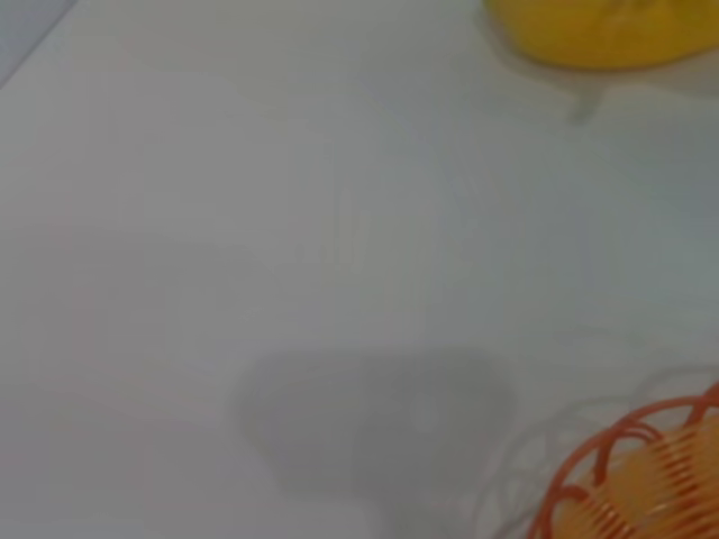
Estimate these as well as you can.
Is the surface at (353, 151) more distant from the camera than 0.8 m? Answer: No.
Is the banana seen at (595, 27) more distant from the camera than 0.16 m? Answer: Yes.
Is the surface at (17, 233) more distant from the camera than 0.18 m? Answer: Yes.
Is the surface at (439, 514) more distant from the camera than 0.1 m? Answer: Yes.
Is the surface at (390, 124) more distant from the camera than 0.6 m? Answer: No.
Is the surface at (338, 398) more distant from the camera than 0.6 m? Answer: No.
